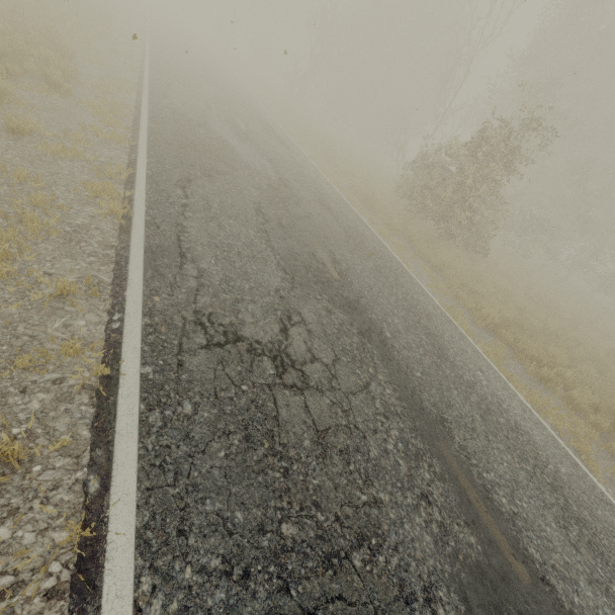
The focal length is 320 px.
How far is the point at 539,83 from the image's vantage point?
692 inches

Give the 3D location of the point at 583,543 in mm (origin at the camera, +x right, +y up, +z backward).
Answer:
(3491, -2990, -4119)

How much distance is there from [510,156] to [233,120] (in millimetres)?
10936

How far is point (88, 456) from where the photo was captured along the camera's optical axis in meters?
2.52

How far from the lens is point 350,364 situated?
4627 millimetres

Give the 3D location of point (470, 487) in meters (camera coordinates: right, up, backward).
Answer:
(1.96, -2.16, -3.90)

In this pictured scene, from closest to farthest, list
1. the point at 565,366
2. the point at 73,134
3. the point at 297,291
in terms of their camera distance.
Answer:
the point at 297,291
the point at 73,134
the point at 565,366

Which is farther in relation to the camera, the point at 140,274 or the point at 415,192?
the point at 415,192

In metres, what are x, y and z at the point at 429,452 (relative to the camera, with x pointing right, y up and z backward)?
(1.51, -1.80, -4.02)

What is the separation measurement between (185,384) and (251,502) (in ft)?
4.15

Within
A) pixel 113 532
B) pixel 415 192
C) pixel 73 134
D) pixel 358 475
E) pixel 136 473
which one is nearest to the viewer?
pixel 113 532

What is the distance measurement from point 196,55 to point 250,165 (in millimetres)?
23692

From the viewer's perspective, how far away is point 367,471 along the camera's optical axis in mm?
3384

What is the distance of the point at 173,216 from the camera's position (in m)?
5.58

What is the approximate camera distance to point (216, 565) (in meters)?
2.27

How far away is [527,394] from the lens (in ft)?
23.4

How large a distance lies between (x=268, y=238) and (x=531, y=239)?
20.9 meters

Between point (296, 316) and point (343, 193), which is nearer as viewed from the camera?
point (296, 316)

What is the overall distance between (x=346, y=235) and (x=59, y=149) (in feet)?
21.3

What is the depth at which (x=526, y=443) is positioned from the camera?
5335 mm

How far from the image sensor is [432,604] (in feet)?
8.81

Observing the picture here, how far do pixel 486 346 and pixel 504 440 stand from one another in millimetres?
3741

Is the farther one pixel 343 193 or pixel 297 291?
pixel 343 193
